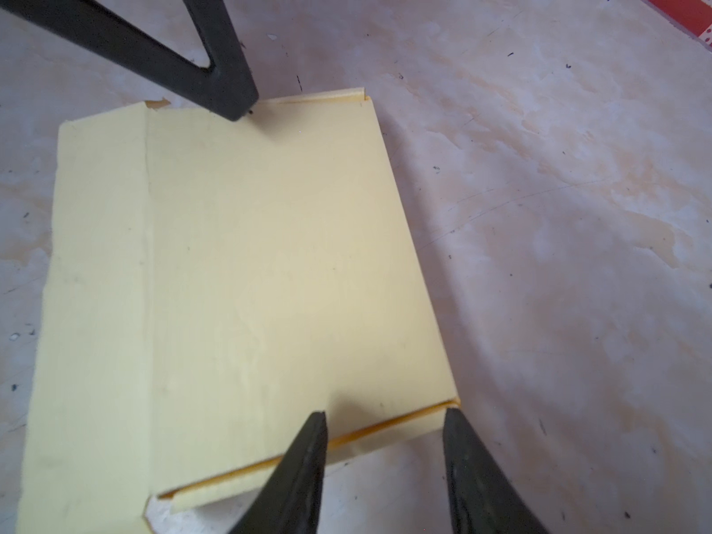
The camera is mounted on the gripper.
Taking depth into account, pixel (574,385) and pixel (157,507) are 18.2 centimetres apart.
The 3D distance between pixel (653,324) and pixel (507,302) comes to 8.7 centimetres.
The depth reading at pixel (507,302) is 16.3 centimetres.
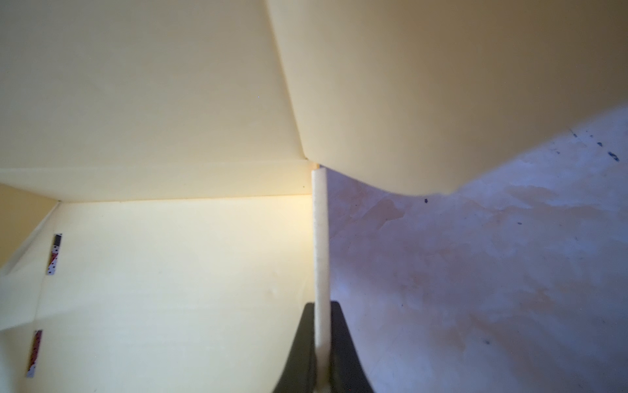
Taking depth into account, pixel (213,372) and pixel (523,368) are 17.1 centimetres apart.
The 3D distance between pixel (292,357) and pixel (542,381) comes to 15.1 centimetres.
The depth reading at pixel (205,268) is 12.2 centimetres.
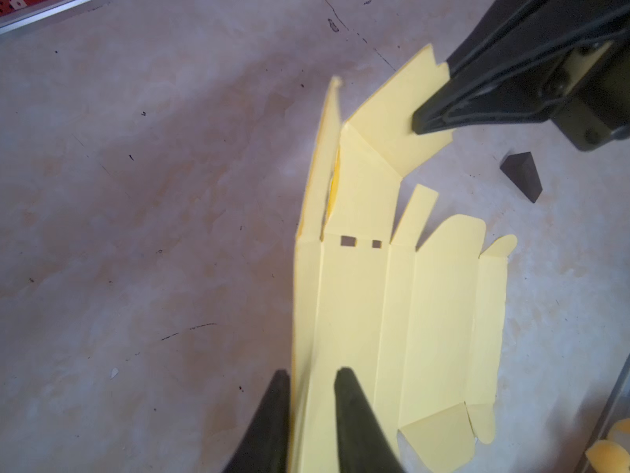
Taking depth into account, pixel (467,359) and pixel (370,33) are 40.2 centimetres apart.
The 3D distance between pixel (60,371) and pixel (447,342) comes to 34.1 centimetres.
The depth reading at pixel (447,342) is 26.4 centimetres.
